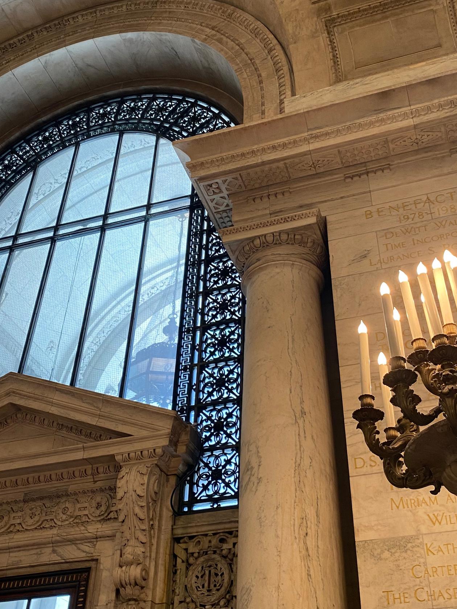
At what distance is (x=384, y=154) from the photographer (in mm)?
6304

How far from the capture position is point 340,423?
570 cm

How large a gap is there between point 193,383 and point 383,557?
3290 millimetres

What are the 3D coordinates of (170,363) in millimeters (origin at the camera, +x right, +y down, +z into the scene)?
(-579, 590, 7656)

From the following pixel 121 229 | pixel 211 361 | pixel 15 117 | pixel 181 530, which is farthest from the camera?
pixel 15 117

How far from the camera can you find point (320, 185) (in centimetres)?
648

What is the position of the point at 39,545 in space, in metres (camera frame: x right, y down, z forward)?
(-1.57, 2.00, 6.46)

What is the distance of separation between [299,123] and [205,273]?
90.4 inches

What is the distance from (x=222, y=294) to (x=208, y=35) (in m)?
3.22

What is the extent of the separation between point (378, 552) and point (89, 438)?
3231mm

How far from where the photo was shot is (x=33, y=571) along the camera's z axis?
250 inches

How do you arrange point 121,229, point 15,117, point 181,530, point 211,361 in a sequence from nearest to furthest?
point 181,530
point 211,361
point 121,229
point 15,117

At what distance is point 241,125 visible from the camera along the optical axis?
6.69m

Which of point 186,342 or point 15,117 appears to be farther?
point 15,117

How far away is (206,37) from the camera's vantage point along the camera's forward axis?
351 inches

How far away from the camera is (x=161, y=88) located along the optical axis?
10340 millimetres

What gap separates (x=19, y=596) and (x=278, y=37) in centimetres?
609

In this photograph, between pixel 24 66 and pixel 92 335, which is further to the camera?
pixel 24 66

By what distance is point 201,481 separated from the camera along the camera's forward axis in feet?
21.6

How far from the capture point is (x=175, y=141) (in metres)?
6.84

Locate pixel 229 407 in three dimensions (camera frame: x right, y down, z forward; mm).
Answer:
(14, 949, 7053)

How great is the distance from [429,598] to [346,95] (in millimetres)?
4526

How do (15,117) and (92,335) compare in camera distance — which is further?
(15,117)
